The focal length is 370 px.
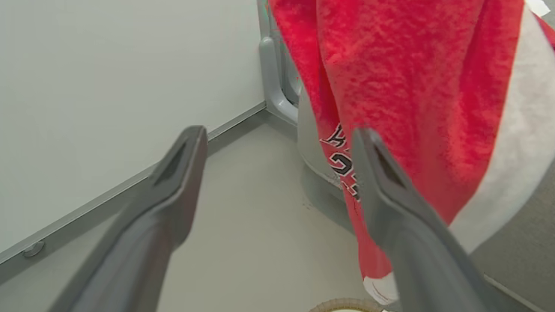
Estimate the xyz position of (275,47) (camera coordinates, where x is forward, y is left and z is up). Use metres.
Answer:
(0.785, 0.004, 0.237)

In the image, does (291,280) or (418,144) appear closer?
(418,144)

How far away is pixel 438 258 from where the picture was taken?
0.243ft

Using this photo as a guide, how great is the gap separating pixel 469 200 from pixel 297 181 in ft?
1.959

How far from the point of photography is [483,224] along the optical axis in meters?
0.160

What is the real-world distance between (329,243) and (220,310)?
0.674 ft

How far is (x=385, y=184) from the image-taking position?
91 millimetres

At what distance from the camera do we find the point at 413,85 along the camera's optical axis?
153mm

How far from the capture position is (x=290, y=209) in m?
0.699

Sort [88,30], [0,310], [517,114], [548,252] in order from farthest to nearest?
[0,310] > [88,30] > [548,252] > [517,114]

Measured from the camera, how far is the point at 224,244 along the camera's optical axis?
0.651 m

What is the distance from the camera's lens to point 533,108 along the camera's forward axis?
0.465 feet

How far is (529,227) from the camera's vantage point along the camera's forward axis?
39.4 centimetres

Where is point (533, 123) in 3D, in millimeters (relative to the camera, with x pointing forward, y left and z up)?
(142, -99, 12)

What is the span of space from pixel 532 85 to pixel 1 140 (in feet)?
1.953

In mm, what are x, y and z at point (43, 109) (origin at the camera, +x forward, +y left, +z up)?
(513, 337, 66)

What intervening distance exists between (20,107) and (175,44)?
254mm

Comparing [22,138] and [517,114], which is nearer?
[517,114]

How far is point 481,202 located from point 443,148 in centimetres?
2.7

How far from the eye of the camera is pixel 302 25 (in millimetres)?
175

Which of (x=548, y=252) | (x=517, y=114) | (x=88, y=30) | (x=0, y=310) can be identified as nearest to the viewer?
(x=517, y=114)

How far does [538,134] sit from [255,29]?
0.655 meters

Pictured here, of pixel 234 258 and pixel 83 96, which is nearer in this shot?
pixel 83 96
